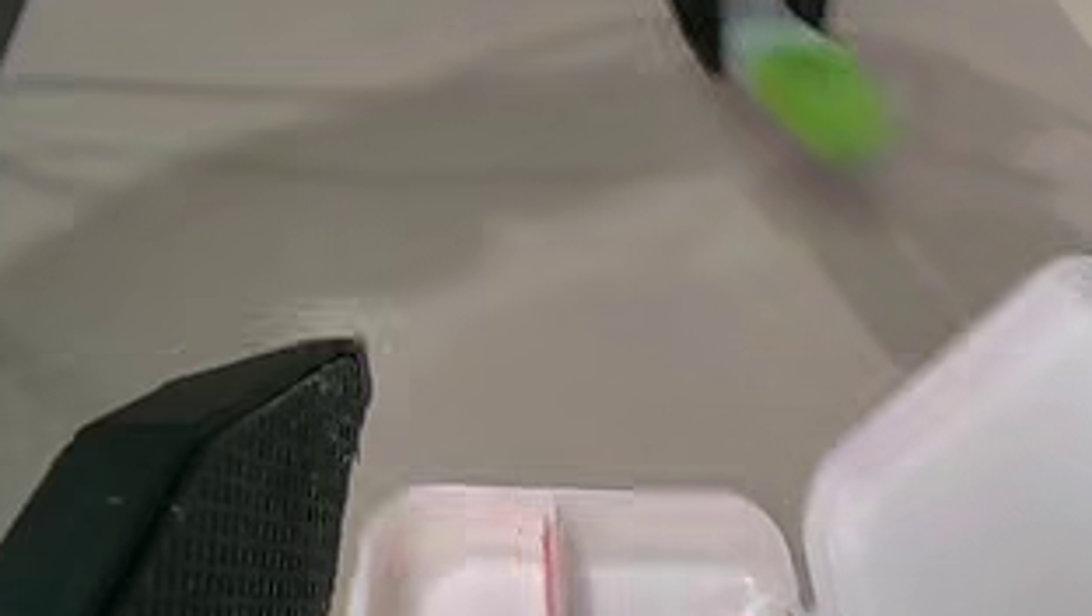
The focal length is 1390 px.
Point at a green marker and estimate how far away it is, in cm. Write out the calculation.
Position in the image: (803, 78)
Edge pixels: (774, 114), (841, 47)
Apparent size = sqrt((841 - 774)^2 + (114 - 47)^2) = 95 px
Real size ≈ 2.6 cm
Distance = focal length * real size / apparent size = 1390 * 2.6 / 95 = 38.0 cm
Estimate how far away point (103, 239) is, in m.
0.35
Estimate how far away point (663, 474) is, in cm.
31.2
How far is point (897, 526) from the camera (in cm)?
26.6
